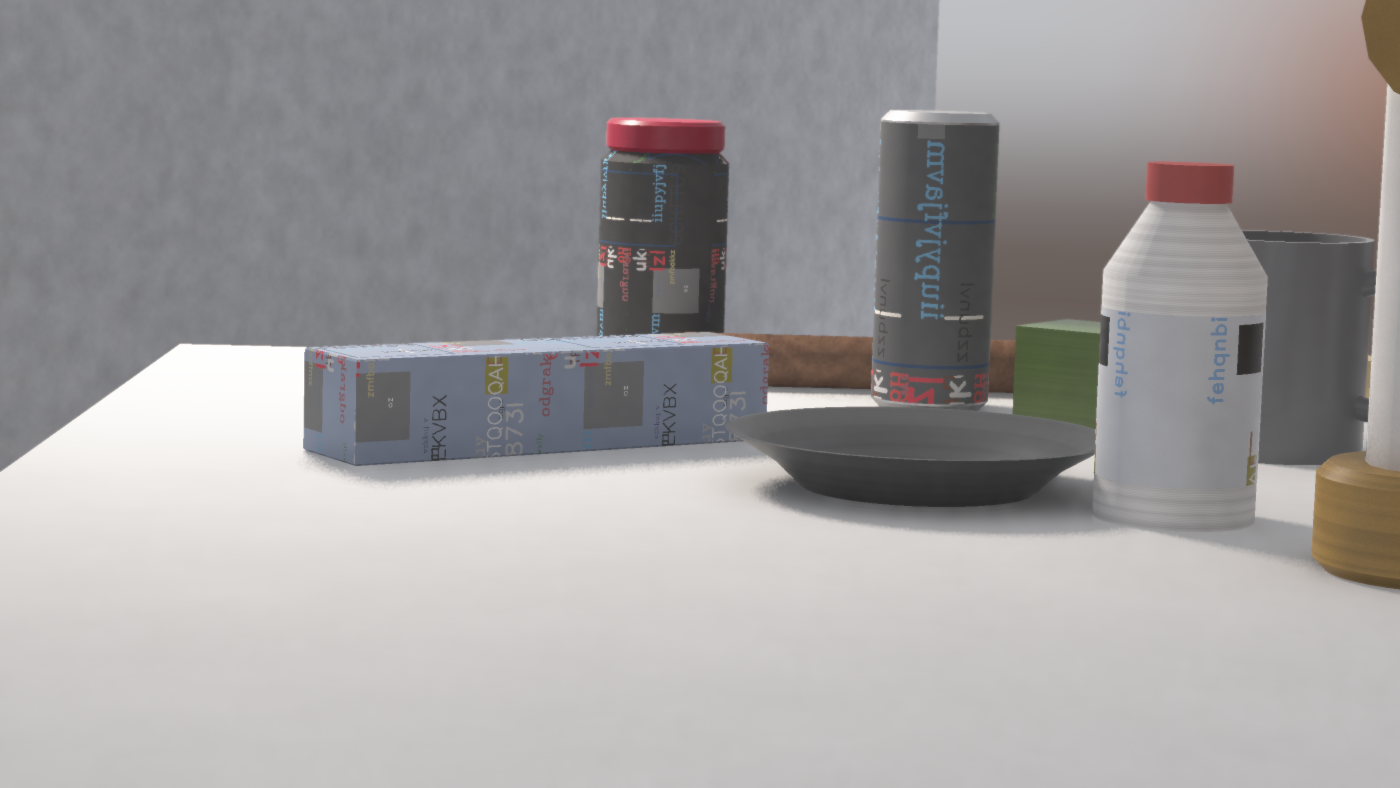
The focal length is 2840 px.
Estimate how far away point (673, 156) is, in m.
1.365
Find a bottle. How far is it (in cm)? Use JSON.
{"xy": [1181, 361], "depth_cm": 97.0}
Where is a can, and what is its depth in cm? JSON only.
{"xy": [934, 259], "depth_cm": 125.8}
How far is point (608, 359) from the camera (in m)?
1.125
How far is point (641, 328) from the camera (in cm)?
137.3
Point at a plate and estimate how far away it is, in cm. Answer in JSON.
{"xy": [917, 442], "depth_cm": 110.6}
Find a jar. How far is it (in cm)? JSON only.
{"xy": [662, 227], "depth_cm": 136.5}
